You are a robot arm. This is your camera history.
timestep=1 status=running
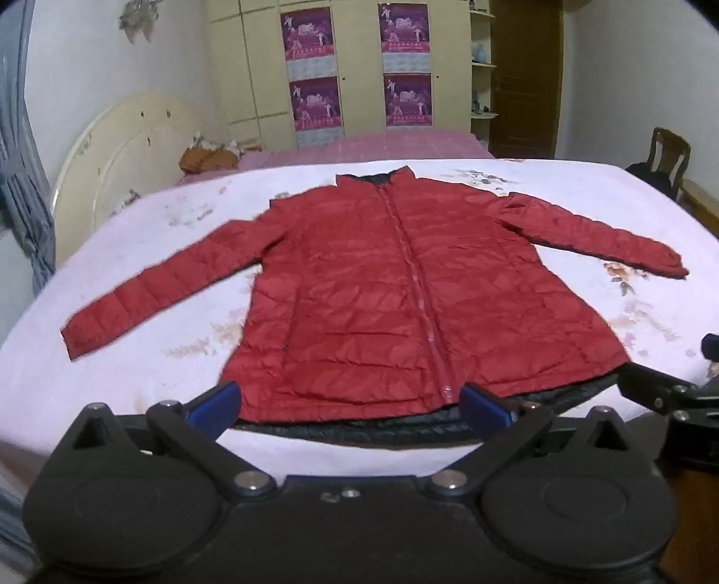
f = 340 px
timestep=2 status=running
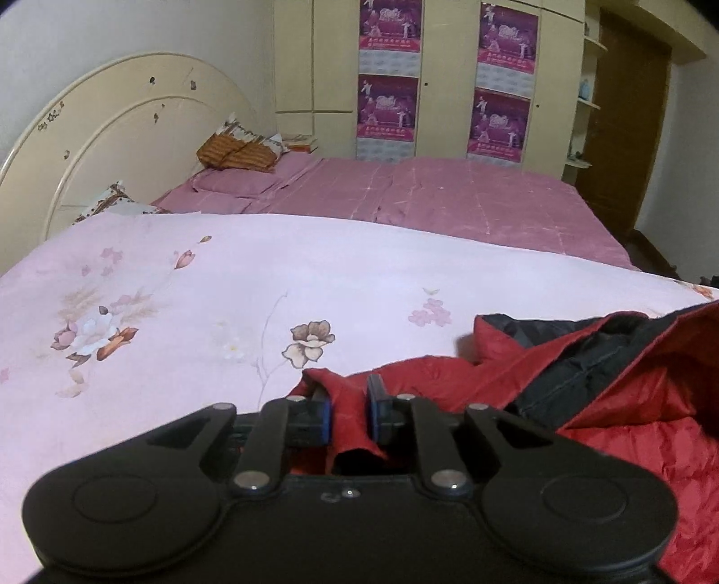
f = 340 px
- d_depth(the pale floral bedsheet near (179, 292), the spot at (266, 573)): 28.7 centimetres
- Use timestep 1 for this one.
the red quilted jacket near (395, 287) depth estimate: 43.6 centimetres
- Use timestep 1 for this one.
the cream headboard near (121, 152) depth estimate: 118.9 centimetres
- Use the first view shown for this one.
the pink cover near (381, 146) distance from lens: 192.5 centimetres
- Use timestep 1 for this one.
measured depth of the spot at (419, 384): 31.4 centimetres
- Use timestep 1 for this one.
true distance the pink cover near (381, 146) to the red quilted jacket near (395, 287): 178.2 centimetres
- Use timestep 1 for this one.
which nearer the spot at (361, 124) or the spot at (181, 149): the spot at (181, 149)
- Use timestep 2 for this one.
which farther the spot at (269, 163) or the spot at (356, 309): the spot at (269, 163)
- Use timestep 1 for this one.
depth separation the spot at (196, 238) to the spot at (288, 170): 25.6 centimetres
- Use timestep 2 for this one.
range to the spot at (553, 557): 3.5 centimetres
